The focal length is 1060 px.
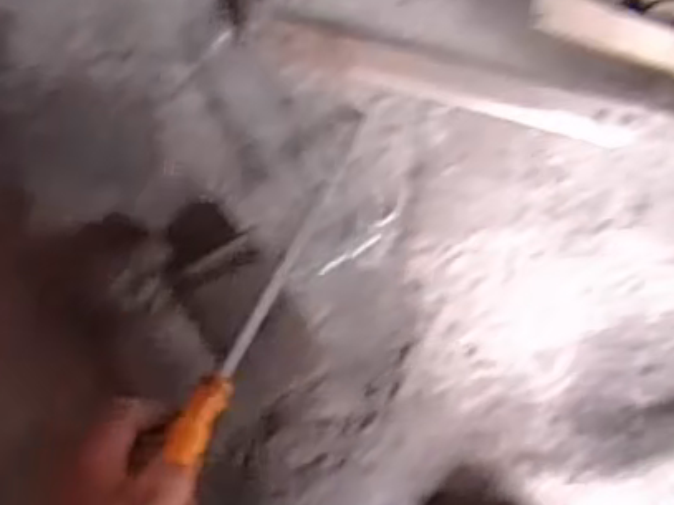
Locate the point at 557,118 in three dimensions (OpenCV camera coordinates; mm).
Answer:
(133, -81, 656)

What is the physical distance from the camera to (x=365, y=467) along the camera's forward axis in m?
0.63

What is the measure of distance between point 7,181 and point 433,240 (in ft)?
0.85

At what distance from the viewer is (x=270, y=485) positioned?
2.055ft

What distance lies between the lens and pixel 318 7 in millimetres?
663

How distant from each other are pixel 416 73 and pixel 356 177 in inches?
2.99

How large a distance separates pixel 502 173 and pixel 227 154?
0.17 metres

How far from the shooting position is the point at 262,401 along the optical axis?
628 millimetres

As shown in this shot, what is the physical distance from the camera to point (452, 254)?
649 mm

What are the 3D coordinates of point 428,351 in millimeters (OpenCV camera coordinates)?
(55, 60, 644)

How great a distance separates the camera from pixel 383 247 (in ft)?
2.11

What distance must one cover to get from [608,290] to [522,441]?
108 millimetres

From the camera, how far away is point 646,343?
26.00 inches

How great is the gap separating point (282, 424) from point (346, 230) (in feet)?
0.40

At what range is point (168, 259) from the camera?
624mm

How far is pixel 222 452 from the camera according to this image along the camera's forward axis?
0.62 metres

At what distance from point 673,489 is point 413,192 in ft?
0.79

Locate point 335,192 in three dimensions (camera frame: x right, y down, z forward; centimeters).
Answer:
(-0.1, -3.5, 63.5)
